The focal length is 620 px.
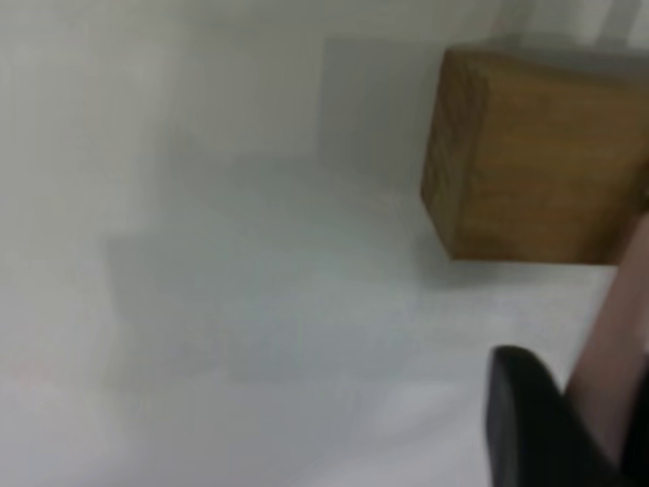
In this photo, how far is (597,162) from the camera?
103 mm

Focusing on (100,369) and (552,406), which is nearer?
(552,406)

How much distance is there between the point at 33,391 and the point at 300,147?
0.316 ft

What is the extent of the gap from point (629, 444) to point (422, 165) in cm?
7.1

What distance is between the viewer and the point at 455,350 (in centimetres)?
16.7

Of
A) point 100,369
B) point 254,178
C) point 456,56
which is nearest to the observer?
point 456,56

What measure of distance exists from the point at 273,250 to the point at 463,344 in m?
0.058

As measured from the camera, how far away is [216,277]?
15.3 cm

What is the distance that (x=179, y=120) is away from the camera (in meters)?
0.136

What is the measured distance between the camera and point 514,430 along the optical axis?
0.307ft

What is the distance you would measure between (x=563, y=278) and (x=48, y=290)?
0.128 m

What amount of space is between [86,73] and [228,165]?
1.36 inches

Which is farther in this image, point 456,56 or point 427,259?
point 427,259

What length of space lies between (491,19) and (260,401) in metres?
0.111

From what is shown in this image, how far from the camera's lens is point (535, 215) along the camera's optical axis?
0.350 feet

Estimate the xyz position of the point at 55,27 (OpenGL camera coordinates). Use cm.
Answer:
(-5.6, 4.5, -12.6)

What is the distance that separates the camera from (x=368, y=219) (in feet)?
0.489

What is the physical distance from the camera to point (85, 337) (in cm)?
15.9

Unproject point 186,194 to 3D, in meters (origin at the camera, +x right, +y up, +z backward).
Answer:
(-0.033, 0.013, -0.143)

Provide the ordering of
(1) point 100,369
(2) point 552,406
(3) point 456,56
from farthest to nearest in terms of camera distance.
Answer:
(1) point 100,369, (3) point 456,56, (2) point 552,406

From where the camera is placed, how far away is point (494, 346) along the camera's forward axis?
0.167 m

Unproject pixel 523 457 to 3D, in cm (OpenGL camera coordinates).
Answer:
(2.6, -2.8, -8.6)
